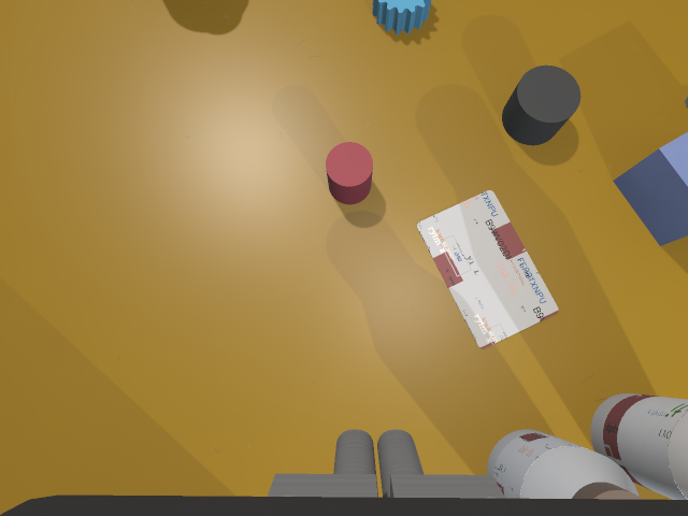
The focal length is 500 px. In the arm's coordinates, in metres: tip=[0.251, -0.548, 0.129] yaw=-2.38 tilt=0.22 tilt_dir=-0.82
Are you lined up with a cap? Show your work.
Cap: pixel (541, 104)
Where the gripper would land: (364, 402)
Gap right in the picture ≈ 0.104 m
Gap up in the picture ≈ 0.172 m
Picture right, in the arm's axes = (cos(yaw), sin(yaw)) = (cos(-2.38), sin(-2.38)) = (-0.724, -0.690)
Picture up, in the arm's axes = (-sin(yaw), cos(yaw)) = (0.690, -0.724)
Move = gap right × picture right + gap up × picture up = 0.104 × (-0.724, -0.690) + 0.172 × (0.690, -0.724) = (0.043, -0.196) m
New position = tip + move = (0.251, -0.548) + (0.043, -0.196) = (0.294, -0.744) m
Length of the move = √(0.043² + (-0.196)²) = 0.201 m
Lined up (within 0.02 m)? 0.201 ≥ 0.02, so no
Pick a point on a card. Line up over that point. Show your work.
Card: pixel (487, 269)
Where the gripper would land: (364, 402)
Gap right in the picture ≈ 0.075 m
Gap up in the picture ≈ 0.079 m
Picture right, in the arm's axes = (cos(yaw), sin(yaw)) = (cos(-2.38), sin(-2.38)) = (-0.724, -0.690)
Picture up, in the arm's axes = (-sin(yaw), cos(yaw)) = (0.690, -0.724)
Move = gap right × picture right + gap up × picture up = 0.075 × (-0.724, -0.690) + 0.079 × (0.690, -0.724) = (0.000, -0.109) m
New position = tip + move = (0.251, -0.548) + (0.000, -0.109) = (0.251, -0.657) m
Length of the move = √(0.000² + (-0.109)²) = 0.109 m
Lined up before moving (within 0.02 m)? 0.109 ≥ 0.02, so no
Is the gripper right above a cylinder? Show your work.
Cylinder: pixel (349, 172)
Where the gripper would land: (364, 402)
Gap right in the picture ≈ -0.008 m
Gap up in the picture ≈ 0.129 m
Picture right, in the arm's axes = (cos(yaw), sin(yaw)) = (cos(-2.38), sin(-2.38)) = (-0.724, -0.690)
Picture up, in the arm's axes = (-sin(yaw), cos(yaw)) = (0.690, -0.724)
Move = gap right × picture right + gap up × picture up = -0.008 × (-0.724, -0.690) + 0.129 × (0.690, -0.724) = (0.095, -0.088) m
New position = tip + move = (0.251, -0.548) + (0.095, -0.088) = (0.346, -0.636) m
Length of the move = √(0.095² + (-0.088)²) = 0.129 m
Lined up (within 0.02 m)? 0.129 ≥ 0.02, so no
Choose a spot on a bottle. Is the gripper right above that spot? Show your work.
Bottle: pixel (555, 470)
Where the gripper would land: (364, 402)
Gap right in the picture ≈ 0.080 m
Gap up in the picture ≈ -0.022 m
Picture right, in the arm's axes = (cos(yaw), sin(yaw)) = (cos(-2.38), sin(-2.38)) = (-0.724, -0.690)
Picture up, in the arm's axes = (-sin(yaw), cos(yaw)) = (0.690, -0.724)
Move = gap right × picture right + gap up × picture up = 0.080 × (-0.724, -0.690) + (-0.022) × (0.690, -0.724) = (-0.073, -0.039) m
New position = tip + move = (0.251, -0.548) + (-0.073, -0.039) = (0.178, -0.587) m
Length of the move = √((-0.073)² + (-0.039)²) = 0.083 m
Lined up (within 0.02 m)? 0.083 ≥ 0.02, so no
